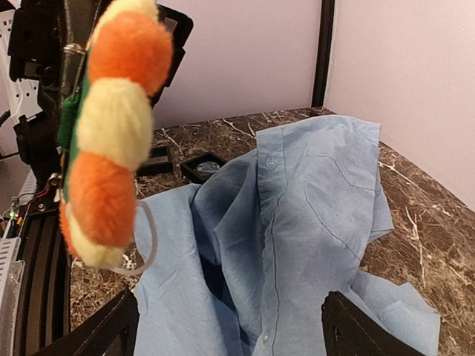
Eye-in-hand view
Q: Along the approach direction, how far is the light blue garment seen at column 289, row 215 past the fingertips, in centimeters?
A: About 10 centimeters
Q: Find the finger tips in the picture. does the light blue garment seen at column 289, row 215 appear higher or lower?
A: Higher
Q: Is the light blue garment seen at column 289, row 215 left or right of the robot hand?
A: Right
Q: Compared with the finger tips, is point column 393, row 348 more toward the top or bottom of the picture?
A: Bottom
